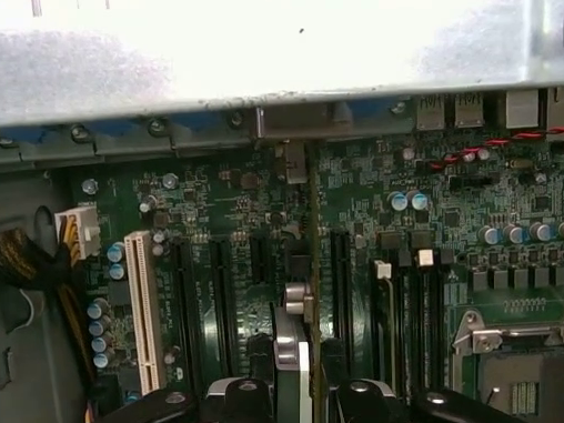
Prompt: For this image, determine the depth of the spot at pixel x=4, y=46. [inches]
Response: Approximately 2.7 inches.

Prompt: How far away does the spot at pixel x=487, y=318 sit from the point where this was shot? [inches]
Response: Close to 9.1 inches.

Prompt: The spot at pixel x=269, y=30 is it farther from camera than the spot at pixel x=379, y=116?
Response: no

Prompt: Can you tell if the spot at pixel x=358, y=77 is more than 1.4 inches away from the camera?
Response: yes

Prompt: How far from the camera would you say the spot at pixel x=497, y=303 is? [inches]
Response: Roughly 9.0 inches from the viewpoint.

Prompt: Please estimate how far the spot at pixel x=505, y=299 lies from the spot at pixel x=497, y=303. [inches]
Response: ~0.2 inches

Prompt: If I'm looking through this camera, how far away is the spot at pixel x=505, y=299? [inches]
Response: Depth: 9.0 inches.

